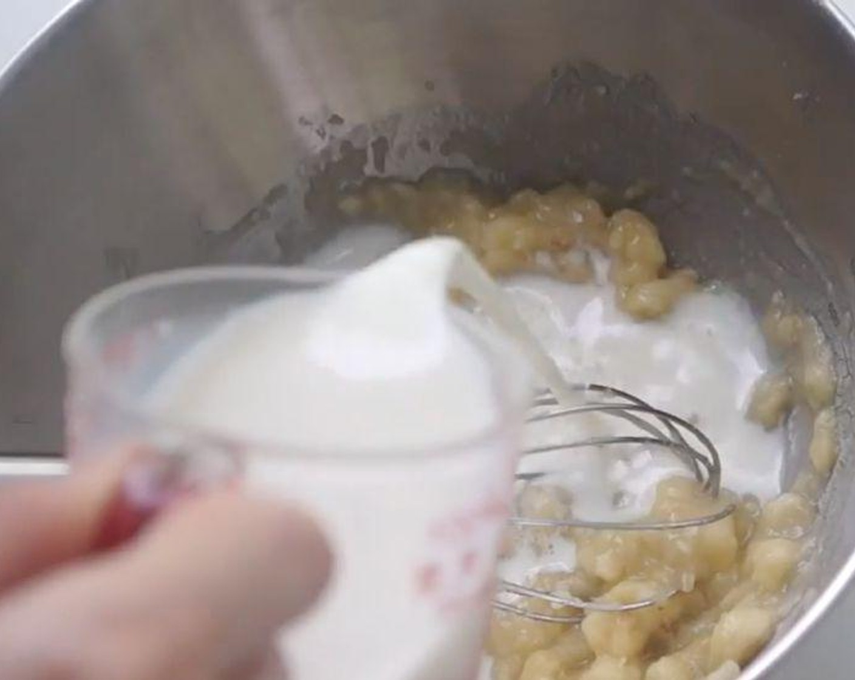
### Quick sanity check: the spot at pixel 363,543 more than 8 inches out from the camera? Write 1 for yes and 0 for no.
1

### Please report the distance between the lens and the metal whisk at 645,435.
20.9 inches

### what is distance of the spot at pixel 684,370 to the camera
21.1 inches

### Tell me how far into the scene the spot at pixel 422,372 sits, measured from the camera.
14.8 inches

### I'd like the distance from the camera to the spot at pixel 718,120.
20.6 inches

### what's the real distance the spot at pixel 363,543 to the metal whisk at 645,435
8.0 inches

